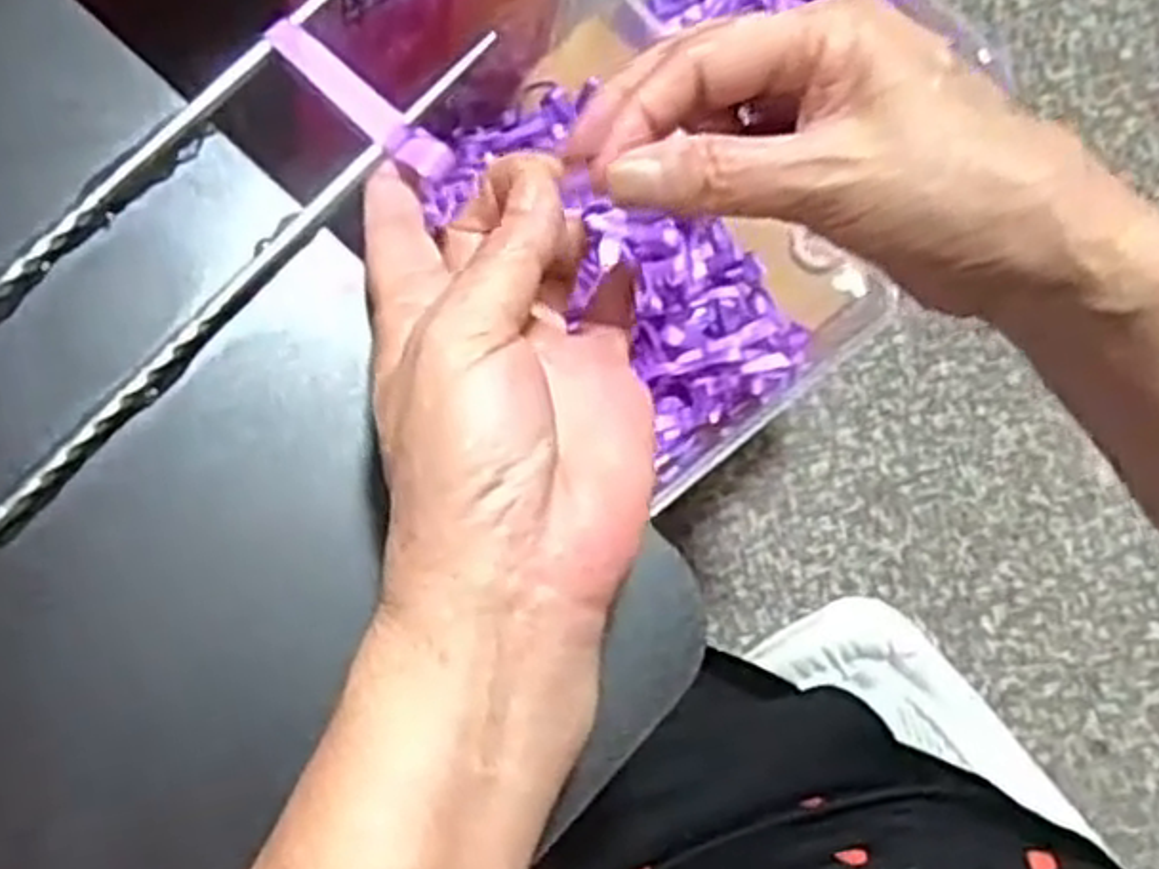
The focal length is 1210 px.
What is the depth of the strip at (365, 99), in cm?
35.9
